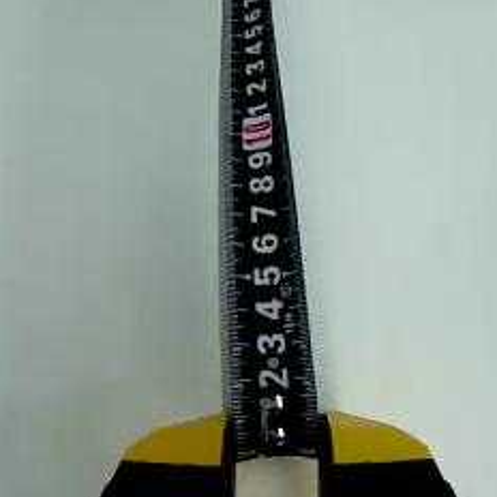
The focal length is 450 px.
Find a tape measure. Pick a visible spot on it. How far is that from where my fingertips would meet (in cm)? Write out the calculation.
Where the fingertips would meet: pixel (293, 411), depth ≈ 12.5 cm
Tape measure: pixel (275, 408), depth ≈ 11.3 cm
Ahead = object depth - fingertip depth = 11.3 - 12.5 = -1.2 cm
Right of the fingertips ≈ -0.5 cm
Down from the fingertips ≈ -0.7 cm
Distance = √(ahead² + right² + down²) = √((-1.2)² + (-0.5)² + (-0.7)²) = 1.5 cm
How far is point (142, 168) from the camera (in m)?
0.159
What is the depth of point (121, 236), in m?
0.149
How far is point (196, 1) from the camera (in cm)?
19.3
